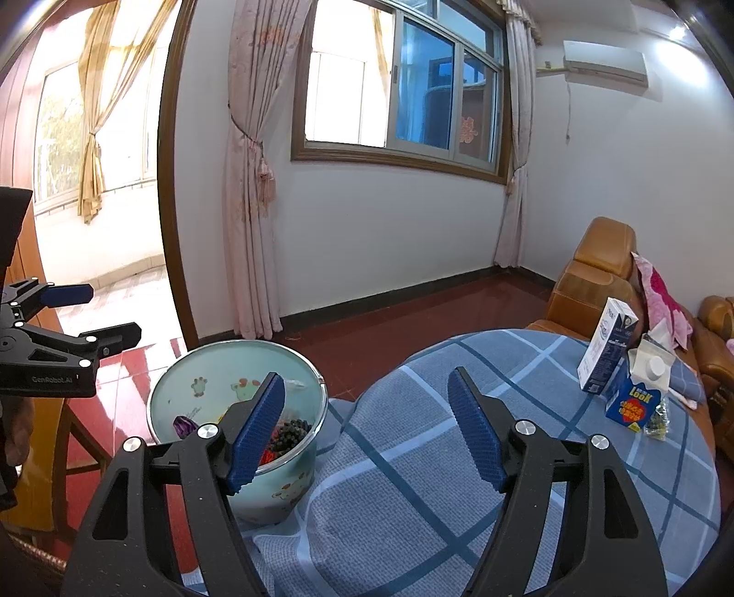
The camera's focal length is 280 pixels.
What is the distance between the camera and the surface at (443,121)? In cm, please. Depth: 154.2 cm.
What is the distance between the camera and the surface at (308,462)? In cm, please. Depth: 28.9 cm.
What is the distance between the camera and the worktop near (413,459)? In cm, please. Depth: 22.5 cm.
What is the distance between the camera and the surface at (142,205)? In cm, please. Depth: 194.6 cm.
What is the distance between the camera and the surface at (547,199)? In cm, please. Depth: 198.7 cm.
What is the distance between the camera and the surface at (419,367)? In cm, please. Depth: 34.2 cm.
